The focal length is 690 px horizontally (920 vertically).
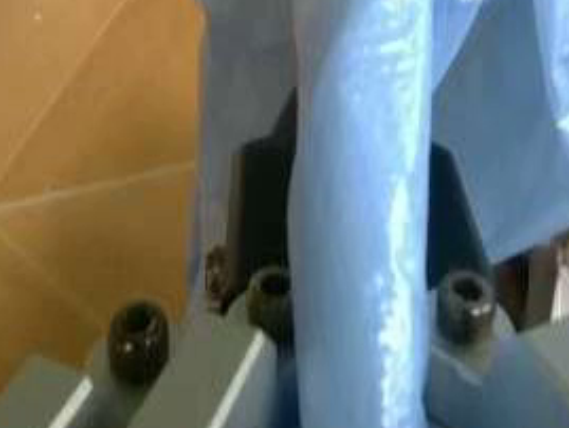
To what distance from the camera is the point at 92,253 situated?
1.488ft

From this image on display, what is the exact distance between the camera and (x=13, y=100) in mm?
483

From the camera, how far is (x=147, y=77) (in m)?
0.504

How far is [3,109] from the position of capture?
48.0cm

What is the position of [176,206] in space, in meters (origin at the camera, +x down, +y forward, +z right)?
(-0.004, 0.473, -0.075)

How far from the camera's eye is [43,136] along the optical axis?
47.7 cm

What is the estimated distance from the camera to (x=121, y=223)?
0.464m

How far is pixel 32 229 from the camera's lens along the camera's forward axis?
454 mm

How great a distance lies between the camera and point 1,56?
1.620ft

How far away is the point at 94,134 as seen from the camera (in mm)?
483
